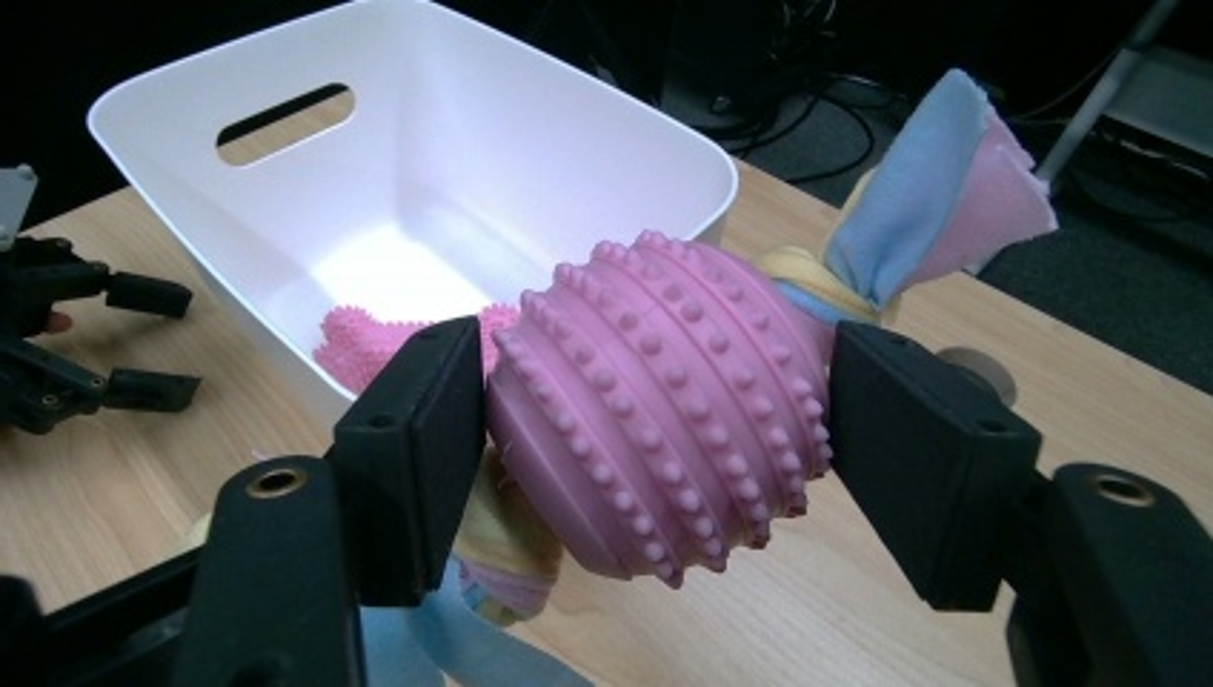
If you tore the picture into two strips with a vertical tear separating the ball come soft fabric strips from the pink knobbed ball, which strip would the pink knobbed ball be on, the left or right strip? Left
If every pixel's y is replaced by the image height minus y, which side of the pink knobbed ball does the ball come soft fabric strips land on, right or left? Right
